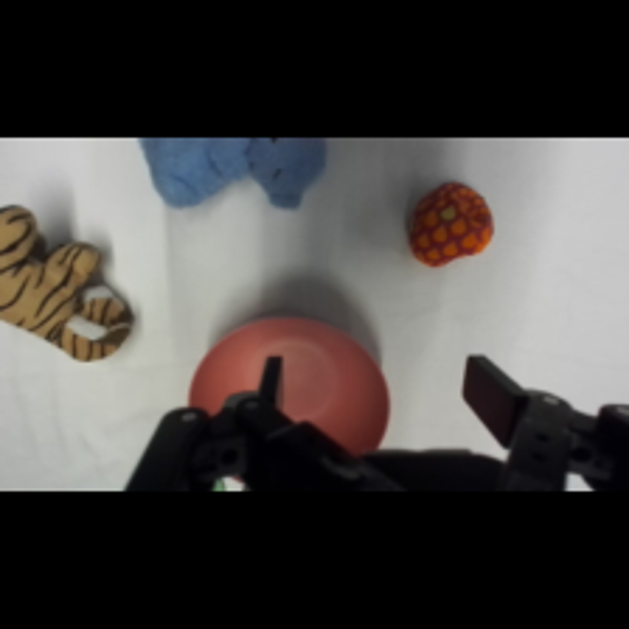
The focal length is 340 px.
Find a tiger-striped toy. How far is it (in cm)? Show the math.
Position in the image: (49, 299)
Endpoints: (32, 332), (79, 245)
Size in the image = sqrt((79 - 32)**2 + (332 - 245)**2) = 99 px
Physical size ~ 7.9 cm
Depth = focal length * physical size / size in the image = 340 * 7.9 / 99 = 27.1 cm
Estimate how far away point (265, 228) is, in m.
0.307
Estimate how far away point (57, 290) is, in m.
0.271
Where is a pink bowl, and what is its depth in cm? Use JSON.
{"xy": [329, 383], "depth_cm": 34.3}
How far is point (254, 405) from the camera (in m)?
0.106
